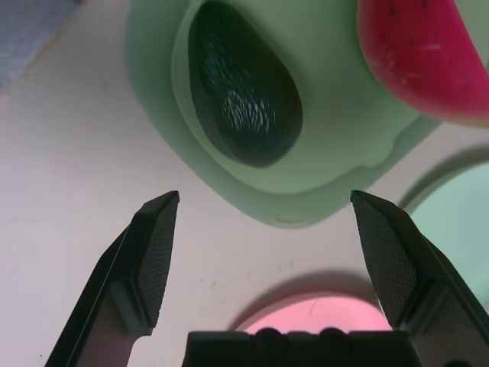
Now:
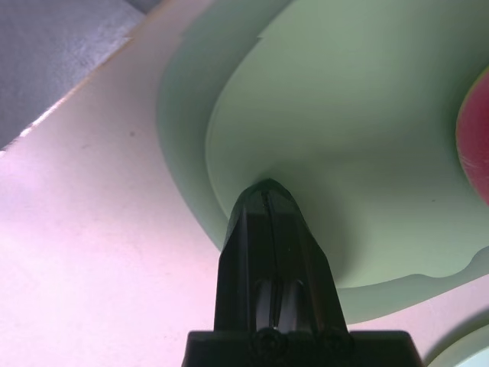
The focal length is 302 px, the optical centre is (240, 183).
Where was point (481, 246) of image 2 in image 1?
[397, 131]
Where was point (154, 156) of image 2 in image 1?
[130, 107]
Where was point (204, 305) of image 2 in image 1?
[199, 238]
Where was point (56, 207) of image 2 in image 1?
[45, 176]
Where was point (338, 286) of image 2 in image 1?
[304, 190]
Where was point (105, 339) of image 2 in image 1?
hidden
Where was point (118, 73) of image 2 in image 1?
[84, 36]
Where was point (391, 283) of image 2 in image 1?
[342, 177]
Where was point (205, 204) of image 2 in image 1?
[183, 142]
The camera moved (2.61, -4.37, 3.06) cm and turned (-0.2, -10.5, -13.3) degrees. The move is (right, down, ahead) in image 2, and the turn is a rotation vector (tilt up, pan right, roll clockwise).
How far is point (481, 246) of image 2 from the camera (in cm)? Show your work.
Same point in image 1: (397, 131)
Lens distortion: small
Without the rotation = (397, 131) rotated by (0.2, 10.5, 13.3) degrees = (485, 172)
Parallax in y = 172 - 246 = -74 px
Pixels from centre = 172 - 183 = -11 px
Depth = (focal length * move down - pixels from centre * move ahead) / parallax = (302 * (-4.37) - (-11) * 3.06) / (-74) = (-1319.74 - (-33.66)) / (-74) = -1286.08 / (-74) = 17.4 cm
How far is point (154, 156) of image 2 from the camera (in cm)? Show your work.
Same point in image 1: (130, 107)
Lens distortion: small
Without the rotation = (130, 107) rotated by (0.2, 10.5, 13.3) degrees = (208, 93)
Parallax in y = 93 - 156 = -63 px
Pixels from centre = 93 - 183 = -90 px
Depth = (focal length * move down - pixels from centre * move ahead) / parallax = (302 * (-4.37) - (-90) * 3.06) / (-63) = (-1319.74 - (-275.4)) / (-63) = -1044.34 / (-63) = 16.6 cm
